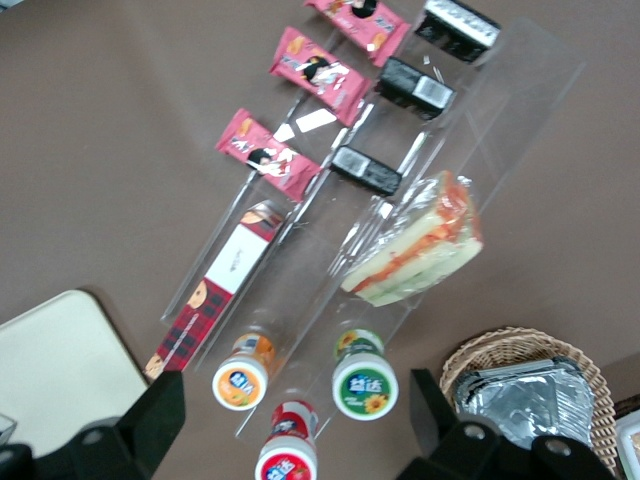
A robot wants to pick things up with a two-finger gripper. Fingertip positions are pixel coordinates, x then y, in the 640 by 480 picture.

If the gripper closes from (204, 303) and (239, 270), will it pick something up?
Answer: No

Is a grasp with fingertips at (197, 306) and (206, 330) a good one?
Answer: No

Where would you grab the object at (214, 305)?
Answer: [[200, 272], [242, 301]]

